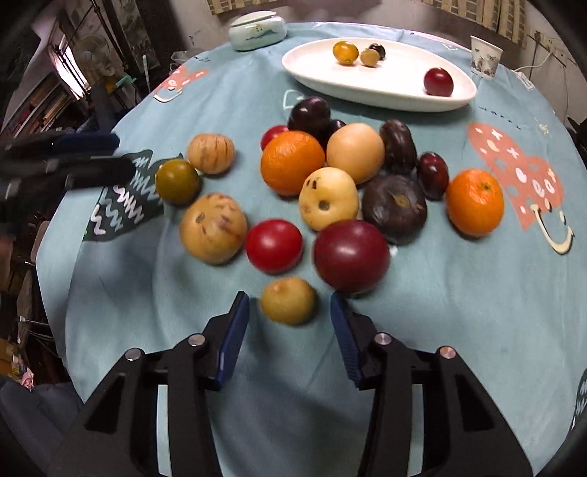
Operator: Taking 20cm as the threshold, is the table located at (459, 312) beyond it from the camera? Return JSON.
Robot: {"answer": false}
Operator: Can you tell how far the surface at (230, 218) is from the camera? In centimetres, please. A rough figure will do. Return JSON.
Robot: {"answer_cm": 13}
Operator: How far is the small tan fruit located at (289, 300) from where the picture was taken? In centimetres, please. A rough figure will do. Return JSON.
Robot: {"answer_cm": 11}
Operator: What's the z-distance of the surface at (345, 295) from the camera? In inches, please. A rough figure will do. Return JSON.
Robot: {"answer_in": 5}
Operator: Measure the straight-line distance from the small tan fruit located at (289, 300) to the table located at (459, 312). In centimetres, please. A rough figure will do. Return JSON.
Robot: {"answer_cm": 10}
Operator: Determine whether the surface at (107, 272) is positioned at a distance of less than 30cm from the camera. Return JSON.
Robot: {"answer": true}
